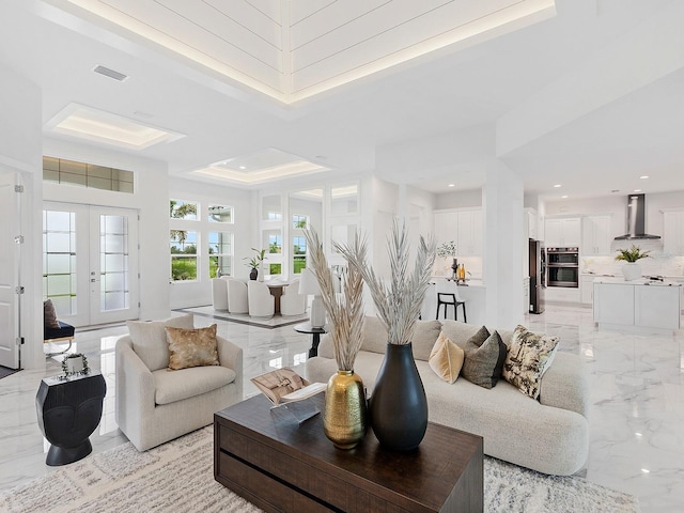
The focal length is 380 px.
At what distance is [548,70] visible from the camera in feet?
11.9

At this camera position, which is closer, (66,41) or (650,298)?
(66,41)

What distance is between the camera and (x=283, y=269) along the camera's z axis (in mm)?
10031

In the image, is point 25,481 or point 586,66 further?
point 586,66

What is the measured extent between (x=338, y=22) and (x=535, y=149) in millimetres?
2795

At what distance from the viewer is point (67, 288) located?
6531 millimetres

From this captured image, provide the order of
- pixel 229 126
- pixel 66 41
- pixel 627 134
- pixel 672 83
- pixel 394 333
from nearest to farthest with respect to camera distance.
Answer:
pixel 394 333 < pixel 672 83 < pixel 66 41 < pixel 627 134 < pixel 229 126

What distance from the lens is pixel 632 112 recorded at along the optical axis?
3355 millimetres

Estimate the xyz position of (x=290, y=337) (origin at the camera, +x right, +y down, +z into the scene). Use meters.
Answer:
(-0.84, 1.31, 6.09)

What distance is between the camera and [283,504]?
181 cm

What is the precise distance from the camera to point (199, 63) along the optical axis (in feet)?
12.0

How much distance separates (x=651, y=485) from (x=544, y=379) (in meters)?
0.75

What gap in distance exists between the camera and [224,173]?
30.9 ft

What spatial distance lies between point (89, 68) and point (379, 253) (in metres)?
5.96

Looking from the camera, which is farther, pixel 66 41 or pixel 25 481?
pixel 66 41

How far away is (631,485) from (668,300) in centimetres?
553

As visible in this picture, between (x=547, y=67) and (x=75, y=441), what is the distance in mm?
4871

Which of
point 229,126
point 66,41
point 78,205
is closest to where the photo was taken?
point 66,41

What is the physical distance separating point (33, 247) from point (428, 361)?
4557 millimetres

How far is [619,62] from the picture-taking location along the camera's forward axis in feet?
9.98

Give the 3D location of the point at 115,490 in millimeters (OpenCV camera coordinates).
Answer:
(-1274, 1316, 2115)

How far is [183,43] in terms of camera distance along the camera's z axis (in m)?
3.48

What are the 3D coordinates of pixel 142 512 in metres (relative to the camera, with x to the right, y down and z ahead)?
(-1.03, 1.32, 1.94)
